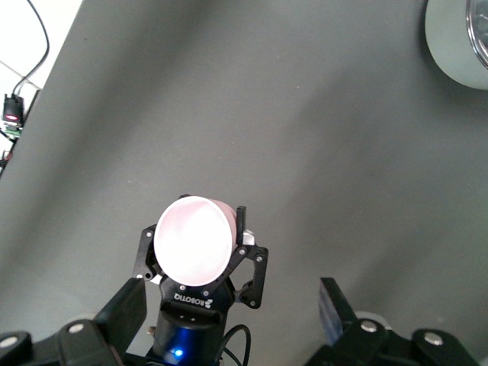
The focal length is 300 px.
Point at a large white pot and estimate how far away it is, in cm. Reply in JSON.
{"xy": [456, 23], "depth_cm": 40.9}
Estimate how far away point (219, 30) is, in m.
0.53
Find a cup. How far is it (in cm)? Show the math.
Pixel: (195, 232)
Edge pixels: (184, 285), (205, 198)
Size in the image = √((205 - 184)² + (285 - 198)²) = 89 px
Actual size ≈ 8.2 cm
Distance from the camera = focal length · actual size / size in the image = 300 · 8.2 / 89 = 27.6 cm
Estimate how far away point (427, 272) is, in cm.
66.0
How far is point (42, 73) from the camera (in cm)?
58.9
